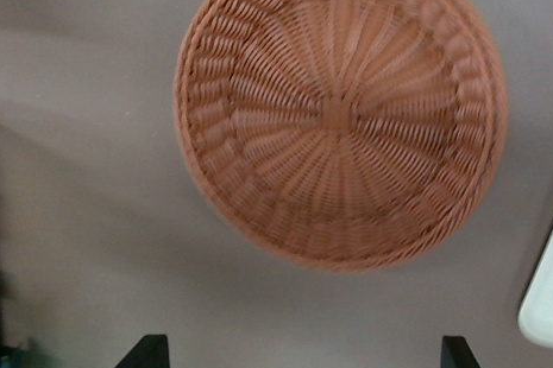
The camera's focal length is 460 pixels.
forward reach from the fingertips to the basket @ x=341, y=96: 0.291 m
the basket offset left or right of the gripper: right: 0.012 m
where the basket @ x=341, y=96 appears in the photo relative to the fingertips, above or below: above
